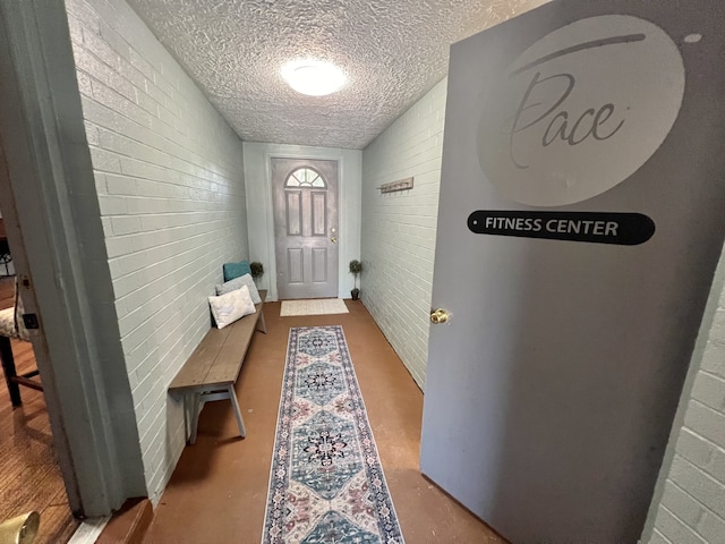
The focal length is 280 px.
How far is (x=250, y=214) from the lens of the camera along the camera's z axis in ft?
12.4

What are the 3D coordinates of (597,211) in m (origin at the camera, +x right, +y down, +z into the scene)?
(0.66, -0.17, 0.78)

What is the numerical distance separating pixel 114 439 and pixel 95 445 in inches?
2.5

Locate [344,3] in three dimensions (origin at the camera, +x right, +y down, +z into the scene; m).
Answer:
(-0.07, -1.09, 1.13)

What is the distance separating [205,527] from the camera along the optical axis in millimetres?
1205

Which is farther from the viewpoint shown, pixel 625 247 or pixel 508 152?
pixel 508 152

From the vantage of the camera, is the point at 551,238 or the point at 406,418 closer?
the point at 551,238

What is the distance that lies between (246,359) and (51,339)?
1.64 meters

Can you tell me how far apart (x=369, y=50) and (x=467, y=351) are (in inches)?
62.2

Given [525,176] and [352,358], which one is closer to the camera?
[525,176]

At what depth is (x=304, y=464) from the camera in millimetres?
1507

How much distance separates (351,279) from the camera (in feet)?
14.3

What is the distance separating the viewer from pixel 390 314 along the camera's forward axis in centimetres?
290

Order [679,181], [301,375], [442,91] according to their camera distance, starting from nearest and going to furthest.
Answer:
[679,181]
[442,91]
[301,375]

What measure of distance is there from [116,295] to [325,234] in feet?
10.3

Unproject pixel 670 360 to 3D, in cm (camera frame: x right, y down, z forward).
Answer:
(80, 23, 73)

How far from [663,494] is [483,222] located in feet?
2.91

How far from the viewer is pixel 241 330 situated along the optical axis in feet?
7.09

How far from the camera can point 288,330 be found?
3.14 m

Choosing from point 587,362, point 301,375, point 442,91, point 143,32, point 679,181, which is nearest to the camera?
point 679,181

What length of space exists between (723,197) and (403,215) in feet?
6.32

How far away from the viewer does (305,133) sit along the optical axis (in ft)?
10.2

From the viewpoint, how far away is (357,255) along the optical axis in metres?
4.28
